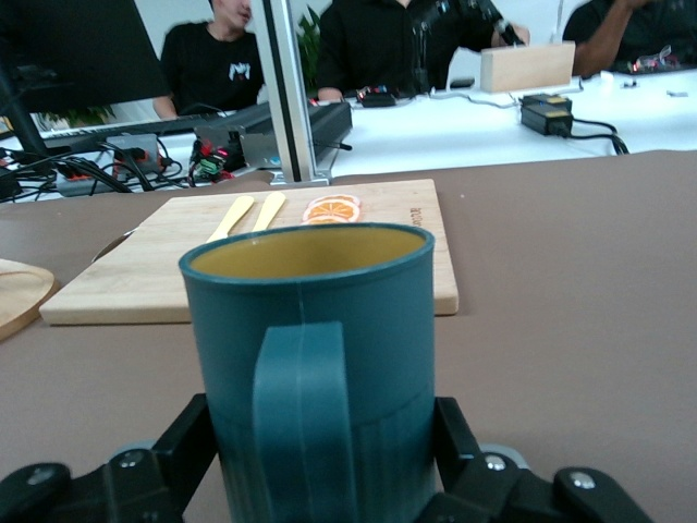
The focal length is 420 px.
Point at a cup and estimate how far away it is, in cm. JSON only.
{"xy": [313, 315], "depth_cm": 10.2}
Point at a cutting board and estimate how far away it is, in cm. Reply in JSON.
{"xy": [27, 286], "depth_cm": 38.6}
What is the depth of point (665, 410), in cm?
21.1
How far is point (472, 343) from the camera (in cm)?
26.8
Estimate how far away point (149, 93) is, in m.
0.85
